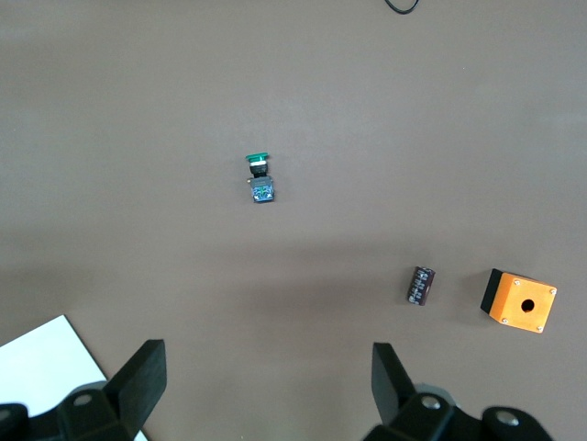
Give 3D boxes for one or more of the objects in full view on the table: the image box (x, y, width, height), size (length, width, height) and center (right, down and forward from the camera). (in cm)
- orange box: [481, 268, 76, 66]; [8.3, 8.1, 6.1]; [37.3, 13.0, 59.0] cm
- black cylindrical capacitor: [407, 266, 29, 40]; [6.4, 2.9, 2.5]; [21.8, 11.1, 61.0] cm

